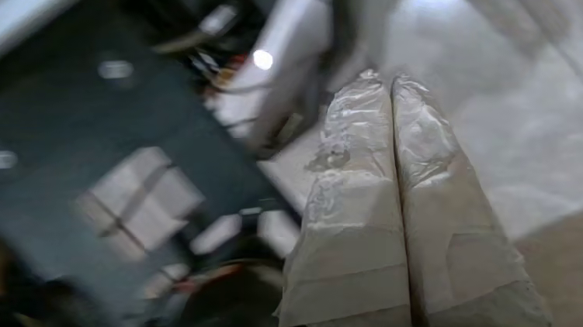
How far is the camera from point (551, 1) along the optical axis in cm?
71.7

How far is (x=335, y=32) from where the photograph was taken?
0.676m

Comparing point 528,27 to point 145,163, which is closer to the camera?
point 145,163

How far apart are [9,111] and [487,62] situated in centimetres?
70.5

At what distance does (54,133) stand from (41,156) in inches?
0.68

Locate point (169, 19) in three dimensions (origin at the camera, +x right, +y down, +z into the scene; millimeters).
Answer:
(-193, -231, 807)

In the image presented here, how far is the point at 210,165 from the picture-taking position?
347 mm

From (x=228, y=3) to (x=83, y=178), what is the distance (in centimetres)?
50.4

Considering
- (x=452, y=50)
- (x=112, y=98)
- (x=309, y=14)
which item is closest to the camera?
(x=112, y=98)

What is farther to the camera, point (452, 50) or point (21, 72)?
point (452, 50)

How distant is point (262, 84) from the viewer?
72.6cm

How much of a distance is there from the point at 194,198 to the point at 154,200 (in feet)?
0.085

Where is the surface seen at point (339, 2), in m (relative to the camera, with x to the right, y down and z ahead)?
(0.065, -0.218, 0.660)

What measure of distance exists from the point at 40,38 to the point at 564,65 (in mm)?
735

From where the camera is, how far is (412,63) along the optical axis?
0.870 metres

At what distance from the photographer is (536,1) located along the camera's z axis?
0.728 m

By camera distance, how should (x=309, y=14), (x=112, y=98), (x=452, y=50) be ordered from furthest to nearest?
(x=452, y=50)
(x=309, y=14)
(x=112, y=98)

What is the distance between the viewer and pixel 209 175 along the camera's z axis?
0.347m

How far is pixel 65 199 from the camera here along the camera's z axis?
1.138 feet

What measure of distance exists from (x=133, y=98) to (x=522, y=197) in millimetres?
776

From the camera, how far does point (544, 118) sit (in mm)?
809

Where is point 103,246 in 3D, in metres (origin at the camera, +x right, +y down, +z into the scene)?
(-0.123, 0.054, 0.350)
